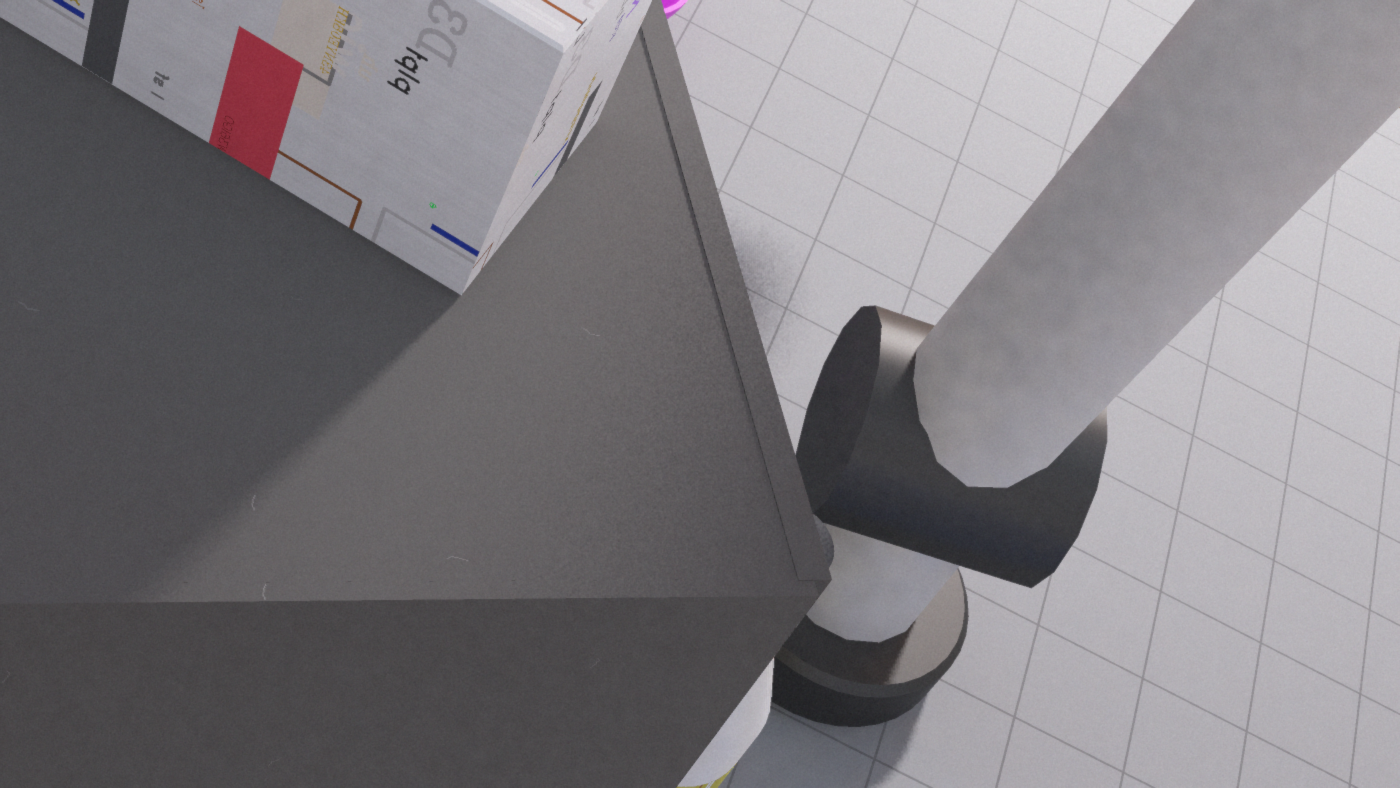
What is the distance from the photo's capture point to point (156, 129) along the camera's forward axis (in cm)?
43.9

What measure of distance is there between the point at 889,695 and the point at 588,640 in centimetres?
50.8

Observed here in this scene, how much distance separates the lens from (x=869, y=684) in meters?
0.906

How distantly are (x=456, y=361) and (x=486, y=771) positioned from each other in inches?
3.71

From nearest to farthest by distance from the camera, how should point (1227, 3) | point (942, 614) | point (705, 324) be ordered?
point (705, 324), point (1227, 3), point (942, 614)

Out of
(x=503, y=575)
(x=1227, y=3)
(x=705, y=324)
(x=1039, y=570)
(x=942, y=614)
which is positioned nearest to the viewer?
(x=503, y=575)

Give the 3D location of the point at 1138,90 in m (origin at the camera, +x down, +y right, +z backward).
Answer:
(-0.099, 0.143, -0.683)

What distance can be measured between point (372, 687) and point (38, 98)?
0.140m

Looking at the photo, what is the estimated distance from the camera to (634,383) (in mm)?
443

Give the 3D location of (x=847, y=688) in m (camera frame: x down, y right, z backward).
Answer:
(0.127, 0.063, -0.904)

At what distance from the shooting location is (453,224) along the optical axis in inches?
16.82

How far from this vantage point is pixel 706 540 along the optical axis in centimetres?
42.5

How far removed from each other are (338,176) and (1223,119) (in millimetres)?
323

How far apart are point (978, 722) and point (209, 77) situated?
61.7 cm

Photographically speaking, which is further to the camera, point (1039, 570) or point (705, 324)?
point (1039, 570)

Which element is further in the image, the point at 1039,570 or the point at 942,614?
the point at 942,614

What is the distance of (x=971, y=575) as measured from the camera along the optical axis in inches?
39.83

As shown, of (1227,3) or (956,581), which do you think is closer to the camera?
(1227,3)

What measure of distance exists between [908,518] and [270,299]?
448 mm

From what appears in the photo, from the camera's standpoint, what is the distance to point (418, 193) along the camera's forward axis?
426 millimetres

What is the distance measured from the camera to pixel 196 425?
39.8 centimetres

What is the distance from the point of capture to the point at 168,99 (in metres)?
0.437

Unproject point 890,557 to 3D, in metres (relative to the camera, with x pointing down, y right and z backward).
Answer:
(0.068, 0.079, -0.871)
